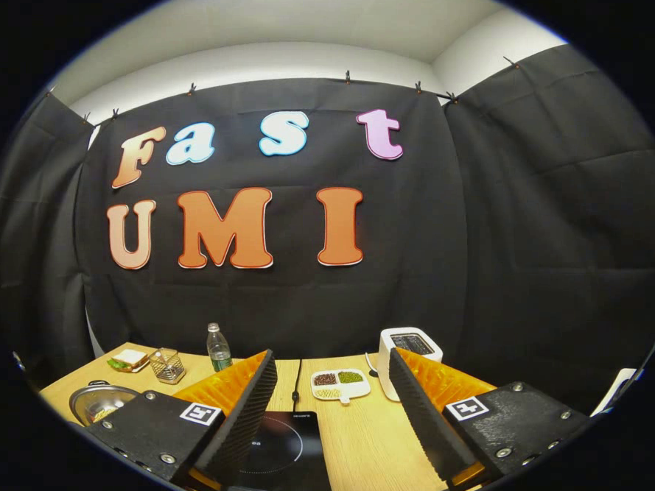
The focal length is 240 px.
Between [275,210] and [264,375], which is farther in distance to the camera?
[275,210]

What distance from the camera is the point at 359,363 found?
697mm

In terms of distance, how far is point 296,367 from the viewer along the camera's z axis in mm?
680

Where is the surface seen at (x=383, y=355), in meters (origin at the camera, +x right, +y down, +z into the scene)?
(0.150, 0.333, 0.557)

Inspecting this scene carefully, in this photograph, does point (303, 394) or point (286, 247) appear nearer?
point (303, 394)

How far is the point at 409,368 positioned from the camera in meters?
0.111

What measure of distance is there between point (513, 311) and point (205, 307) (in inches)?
45.14

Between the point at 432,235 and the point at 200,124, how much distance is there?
1.132 m

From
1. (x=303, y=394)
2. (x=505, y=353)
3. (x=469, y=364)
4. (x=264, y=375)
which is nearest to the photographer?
(x=264, y=375)

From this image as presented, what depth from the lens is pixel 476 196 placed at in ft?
2.753

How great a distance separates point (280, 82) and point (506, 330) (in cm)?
151.9

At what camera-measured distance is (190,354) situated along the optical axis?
77.4 centimetres

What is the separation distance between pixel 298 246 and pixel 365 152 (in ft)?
1.632

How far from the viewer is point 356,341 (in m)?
0.855

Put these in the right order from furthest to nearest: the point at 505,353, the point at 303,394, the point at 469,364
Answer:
the point at 469,364 > the point at 505,353 > the point at 303,394

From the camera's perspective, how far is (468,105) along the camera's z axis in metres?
0.779

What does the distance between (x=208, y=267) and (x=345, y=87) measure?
1068 mm

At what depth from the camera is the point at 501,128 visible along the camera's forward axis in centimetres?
63.7

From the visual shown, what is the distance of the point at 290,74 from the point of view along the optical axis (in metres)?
0.901

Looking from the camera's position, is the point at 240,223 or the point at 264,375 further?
the point at 240,223

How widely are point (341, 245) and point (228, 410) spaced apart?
30.95 inches

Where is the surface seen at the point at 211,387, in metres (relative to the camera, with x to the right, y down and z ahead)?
(-0.058, 0.081, 0.087)

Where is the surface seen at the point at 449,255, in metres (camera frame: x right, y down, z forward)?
(0.508, 0.047, 0.894)
